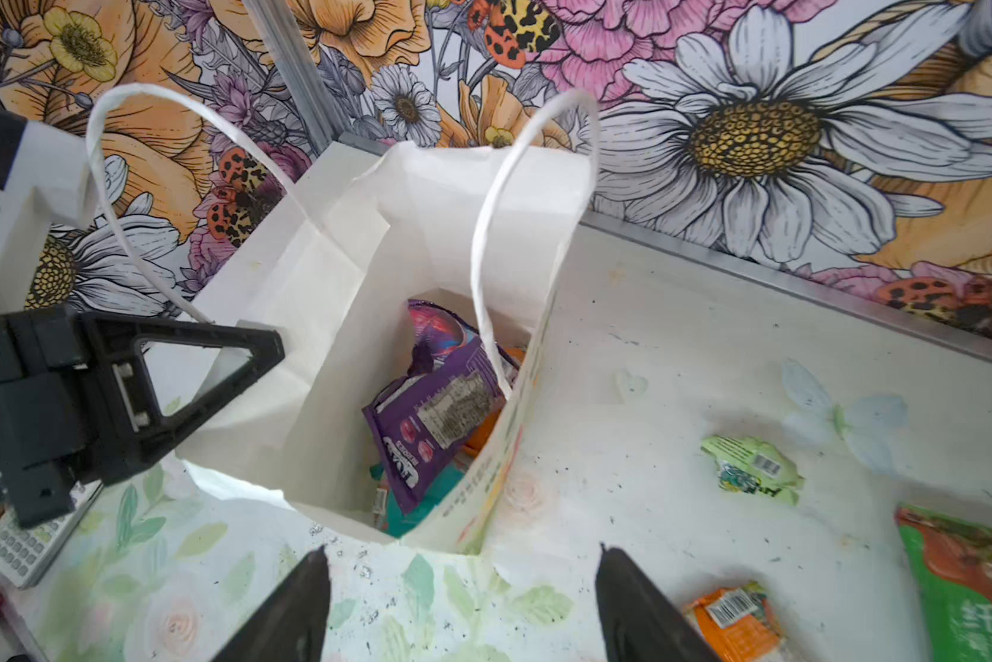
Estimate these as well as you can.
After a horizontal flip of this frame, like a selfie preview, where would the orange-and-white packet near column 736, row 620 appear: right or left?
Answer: left
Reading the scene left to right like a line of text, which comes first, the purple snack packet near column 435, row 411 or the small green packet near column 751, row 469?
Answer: the purple snack packet
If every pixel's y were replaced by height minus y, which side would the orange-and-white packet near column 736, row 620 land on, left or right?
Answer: right
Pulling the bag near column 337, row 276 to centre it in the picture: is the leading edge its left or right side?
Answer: right
